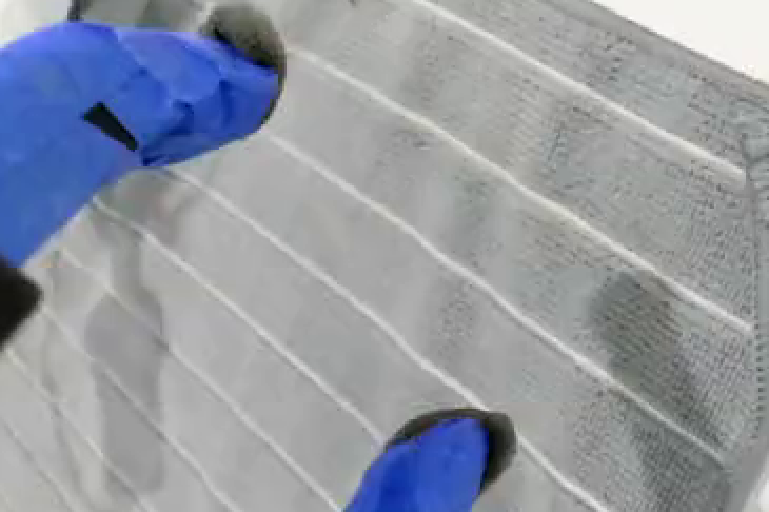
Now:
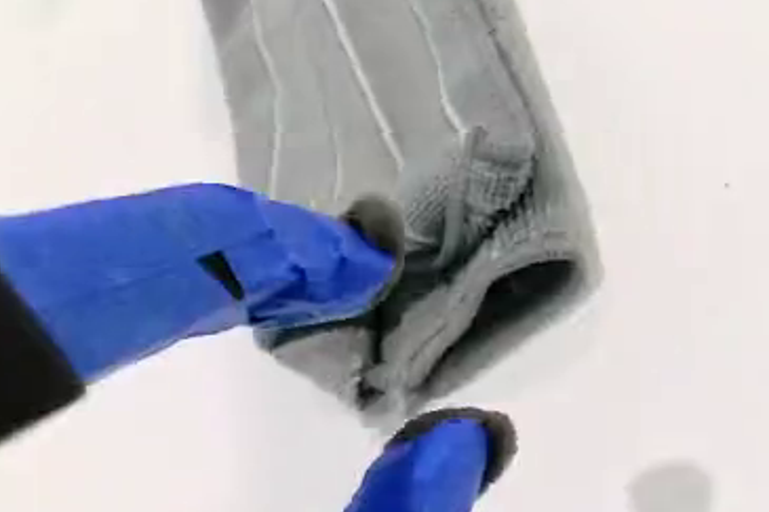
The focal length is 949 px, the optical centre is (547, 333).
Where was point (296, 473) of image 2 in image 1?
out of view
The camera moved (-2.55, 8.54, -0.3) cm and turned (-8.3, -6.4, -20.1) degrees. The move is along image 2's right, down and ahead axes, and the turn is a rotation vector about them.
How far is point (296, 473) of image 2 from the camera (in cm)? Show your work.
In image 1: out of view, so can't triangulate
Depth ≈ 29.6 cm
